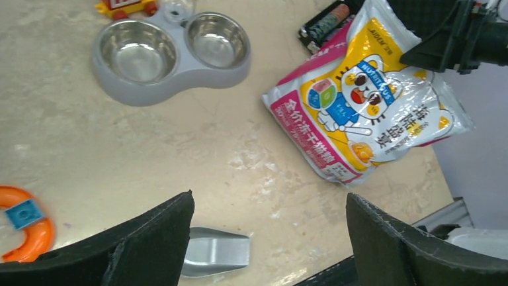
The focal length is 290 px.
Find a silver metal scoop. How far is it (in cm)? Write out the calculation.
Pixel: (217, 254)
Edges: (213, 274), (222, 231)
Size in the image = √((222 − 213)² + (274 − 231)²) = 44 px
True size ≈ 7.5 cm
Distance from the camera = focal length × true size ÷ size in the image = 290 × 7.5 ÷ 44 = 49.4 cm
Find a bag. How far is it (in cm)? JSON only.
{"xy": [361, 106], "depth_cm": 53.3}
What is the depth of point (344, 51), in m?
0.499
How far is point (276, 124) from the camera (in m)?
0.642
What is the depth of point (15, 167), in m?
0.425
